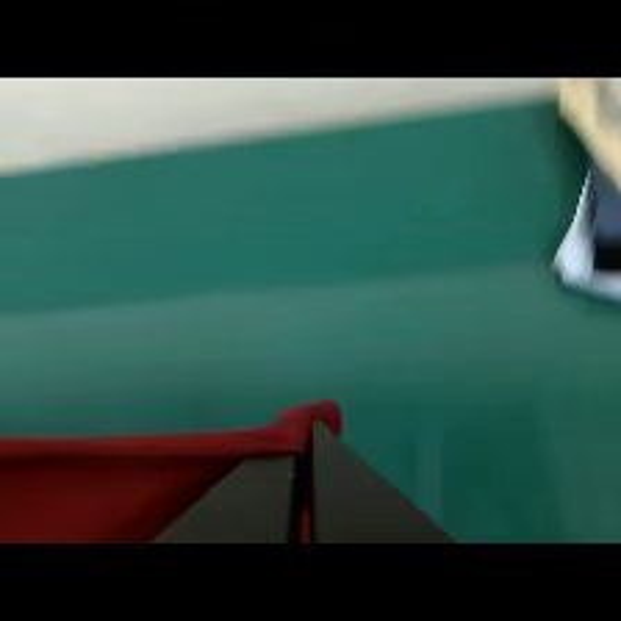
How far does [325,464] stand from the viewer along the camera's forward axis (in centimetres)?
14.0

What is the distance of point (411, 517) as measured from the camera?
11.5 centimetres

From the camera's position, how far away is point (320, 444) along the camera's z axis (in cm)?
15.1

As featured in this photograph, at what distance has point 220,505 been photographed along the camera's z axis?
0.116 metres

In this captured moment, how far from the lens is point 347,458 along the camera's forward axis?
0.143m

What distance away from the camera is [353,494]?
0.124 meters

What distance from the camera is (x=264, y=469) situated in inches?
5.28

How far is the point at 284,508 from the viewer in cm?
11.6

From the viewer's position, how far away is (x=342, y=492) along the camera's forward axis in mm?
126
